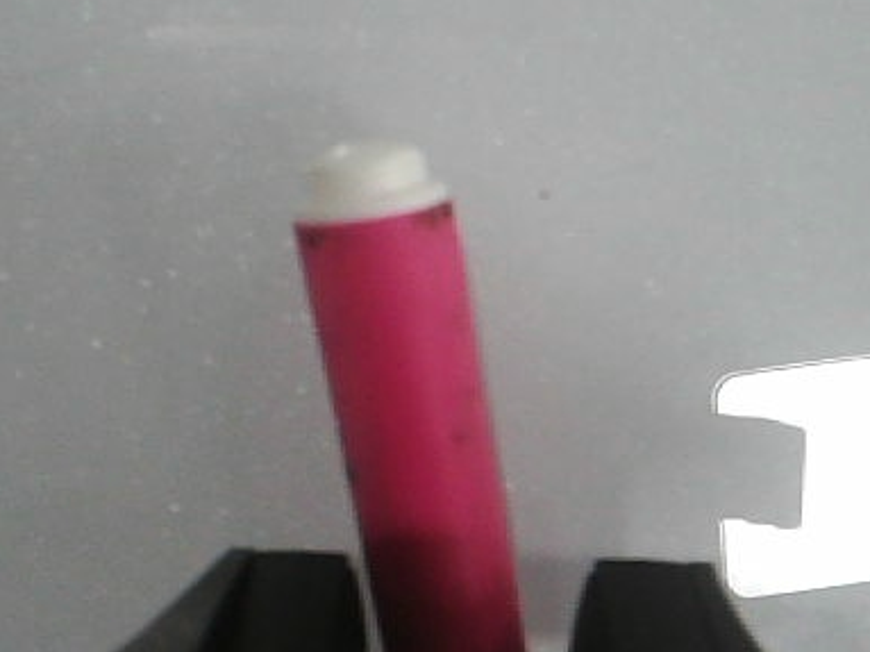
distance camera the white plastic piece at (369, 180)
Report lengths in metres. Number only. 0.095
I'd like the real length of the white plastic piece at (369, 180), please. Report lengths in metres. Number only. 0.010
